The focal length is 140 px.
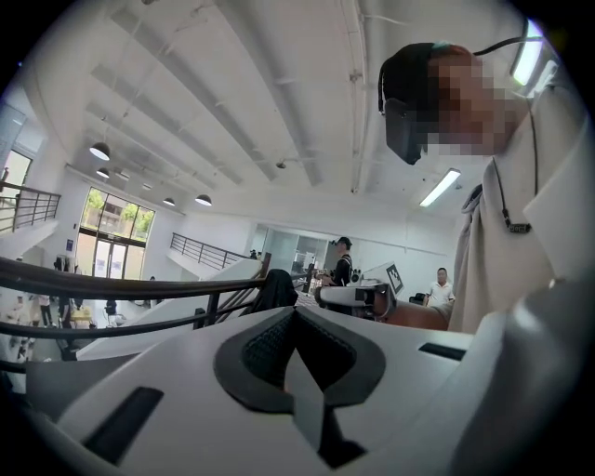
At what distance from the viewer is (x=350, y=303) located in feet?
0.65

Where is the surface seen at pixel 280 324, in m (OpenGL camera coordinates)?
(-0.011, -0.060, -0.087)

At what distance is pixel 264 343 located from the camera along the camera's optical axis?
0.07 metres

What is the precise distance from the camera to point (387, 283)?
23.1 centimetres

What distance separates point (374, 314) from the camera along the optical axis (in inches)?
8.02

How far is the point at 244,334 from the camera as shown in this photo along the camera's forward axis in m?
0.07

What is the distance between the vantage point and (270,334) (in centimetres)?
7.5

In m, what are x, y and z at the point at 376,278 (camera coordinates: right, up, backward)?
(0.153, -0.079, -0.246)

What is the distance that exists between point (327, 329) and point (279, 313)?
0.04 m

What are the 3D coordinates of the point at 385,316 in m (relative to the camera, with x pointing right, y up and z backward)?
(0.151, -0.135, -0.199)

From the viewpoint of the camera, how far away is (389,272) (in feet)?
0.80

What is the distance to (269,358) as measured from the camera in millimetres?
72

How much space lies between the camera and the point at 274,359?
7.7cm

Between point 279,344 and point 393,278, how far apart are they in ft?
0.86

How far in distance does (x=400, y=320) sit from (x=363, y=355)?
240 millimetres
